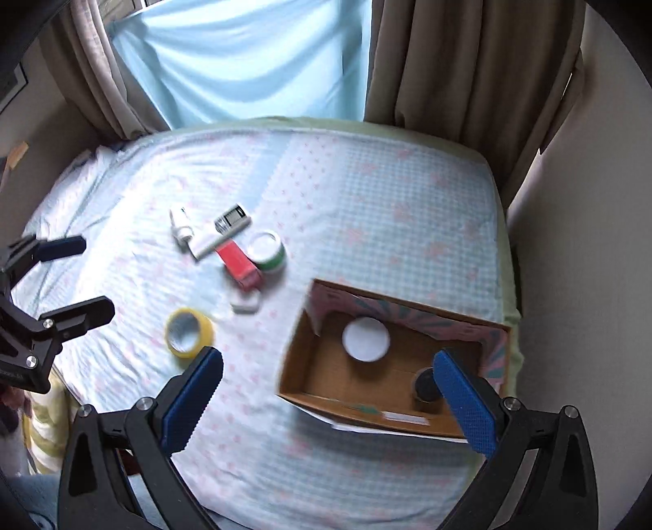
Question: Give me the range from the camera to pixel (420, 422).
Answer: 29 cm

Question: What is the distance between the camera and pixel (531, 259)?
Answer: 55 cm

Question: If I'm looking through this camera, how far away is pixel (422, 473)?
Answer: 30 cm

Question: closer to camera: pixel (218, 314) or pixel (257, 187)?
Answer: pixel (218, 314)

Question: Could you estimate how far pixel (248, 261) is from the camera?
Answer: 44 cm

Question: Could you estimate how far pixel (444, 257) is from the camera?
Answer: 46 cm

